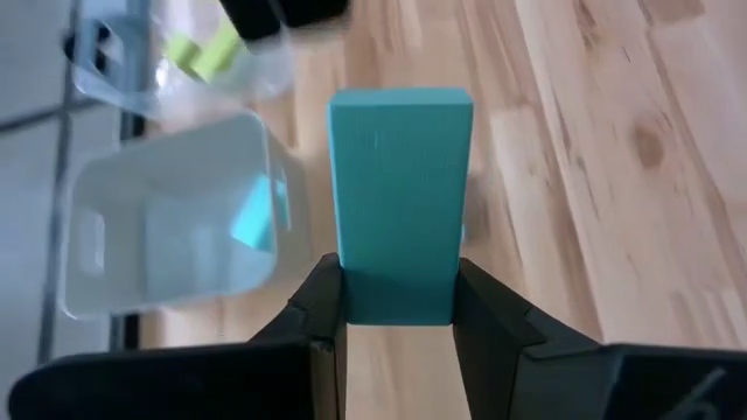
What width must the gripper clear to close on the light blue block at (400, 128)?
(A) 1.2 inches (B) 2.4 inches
A

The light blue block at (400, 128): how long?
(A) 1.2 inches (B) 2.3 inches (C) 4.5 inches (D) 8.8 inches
B

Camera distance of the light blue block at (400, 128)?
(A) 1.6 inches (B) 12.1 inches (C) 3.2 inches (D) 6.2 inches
C

